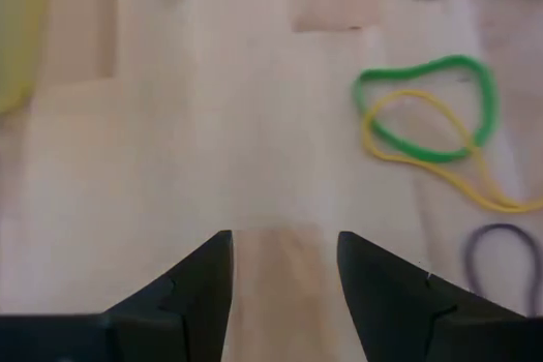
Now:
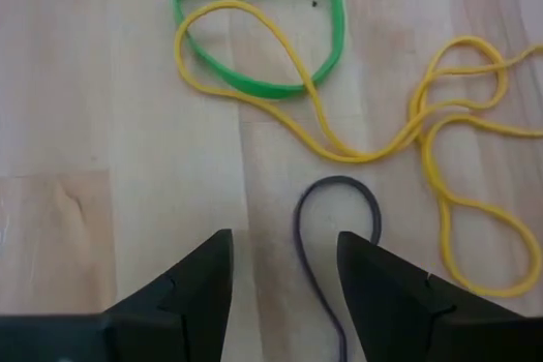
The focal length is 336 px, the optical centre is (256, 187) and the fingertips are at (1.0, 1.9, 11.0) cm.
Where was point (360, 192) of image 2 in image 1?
[521, 237]
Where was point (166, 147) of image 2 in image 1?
[359, 204]
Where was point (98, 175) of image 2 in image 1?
[312, 227]
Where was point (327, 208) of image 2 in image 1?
[493, 250]
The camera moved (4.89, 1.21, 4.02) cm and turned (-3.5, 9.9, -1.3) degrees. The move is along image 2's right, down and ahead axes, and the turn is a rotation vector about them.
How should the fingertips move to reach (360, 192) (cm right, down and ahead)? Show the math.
In image 1: (521, 237)
Lens distortion: small
Corrected for the turn = (521, 237) rotated by (3.5, -9.9, 1.3) degrees = (435, 217)
Shift in x = 435 − 360 = 75 px
Pixels from centre = 435 − 256 = 179 px
Depth = (focal length × move right − pixels from centre × move ahead) ÷ shift = (336 × 4.89 − 179 × 4.02) ÷ 75 = (1643.04 − 719.58) ÷ 75 = 923.46 ÷ 75 = 12.3 cm
Right of the camera = (x − centre x) × depth ÷ focal length = (360 − 256) × 12.3 ÷ 336 = 3.8 cm
Down from the camera = (y − centre y) × depth ÷ focal length = (192 − 187) × 12.3 ÷ 336 = 0.2 cm
Offset = (right, down, depth) − fingertips = (3.8, 0.2, 12.3) − (1.0, 1.9, 11.0) = (2.8, -1.7, 1.3) cm
Between the fingers? no
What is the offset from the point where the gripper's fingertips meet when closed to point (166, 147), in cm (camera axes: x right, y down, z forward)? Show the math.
In image 1: (359, 204)
Lens distortion: small
Corrected for the turn = (359, 204) rotated by (3.5, -9.9, 1.3) degrees = (298, 185)
Shift in x = 298 − 166 = 132 px
Pixels from centre = 298 − 256 = 42 px
Depth = (focal length × move right − pixels from centre × move ahead) ÷ shift = (336 × 4.89 − 42 × 4.02) ÷ 132 = (1643.04 − 168.84) ÷ 132 = 1474.2 ÷ 132 = 11.2 cm
Right of the camera = (x − centre x) × depth ÷ focal length = (166 − 256) × 11.2 ÷ 336 = -3.0 cm
Down from the camera = (y − centre y) × depth ÷ focal length = (147 − 187) × 11.2 ÷ 336 = -1.3 cm
Offset = (right, down, depth) − fingertips = (-3.0, -1.3, 11.2) − (1.0, 1.9, 11.0) = (-4.0, -3.2, 0.2) cm
Between the fingers? no
